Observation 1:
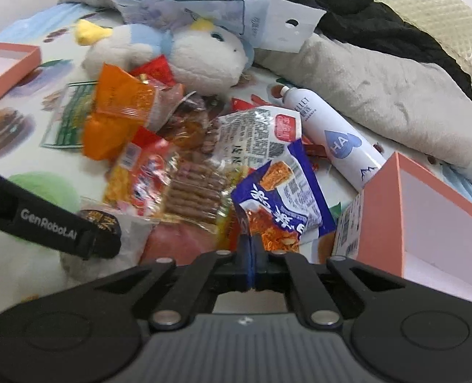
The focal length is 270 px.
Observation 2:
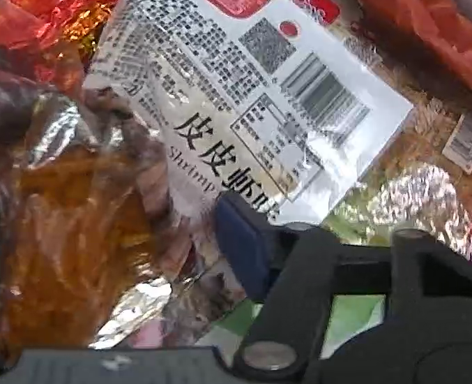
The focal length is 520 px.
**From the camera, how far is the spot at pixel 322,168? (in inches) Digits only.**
6.8

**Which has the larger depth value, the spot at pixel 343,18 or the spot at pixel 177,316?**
spot at pixel 343,18

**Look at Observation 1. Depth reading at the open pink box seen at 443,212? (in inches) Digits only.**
9.7

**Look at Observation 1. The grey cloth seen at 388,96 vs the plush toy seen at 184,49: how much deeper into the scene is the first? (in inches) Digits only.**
5.6

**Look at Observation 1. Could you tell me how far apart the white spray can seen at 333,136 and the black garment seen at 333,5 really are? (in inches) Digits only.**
18.7

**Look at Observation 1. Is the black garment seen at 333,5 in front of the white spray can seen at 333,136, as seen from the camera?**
No.

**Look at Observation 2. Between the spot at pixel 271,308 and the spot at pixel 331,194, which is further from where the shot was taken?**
spot at pixel 331,194

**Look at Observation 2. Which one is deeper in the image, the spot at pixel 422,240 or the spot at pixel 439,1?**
spot at pixel 439,1

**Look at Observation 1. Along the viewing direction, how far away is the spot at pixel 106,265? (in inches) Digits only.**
7.4

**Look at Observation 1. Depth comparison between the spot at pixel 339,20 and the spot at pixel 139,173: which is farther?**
spot at pixel 339,20

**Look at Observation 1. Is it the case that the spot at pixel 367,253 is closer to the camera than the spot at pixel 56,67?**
Yes.

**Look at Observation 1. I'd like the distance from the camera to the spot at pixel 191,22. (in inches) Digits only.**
12.6

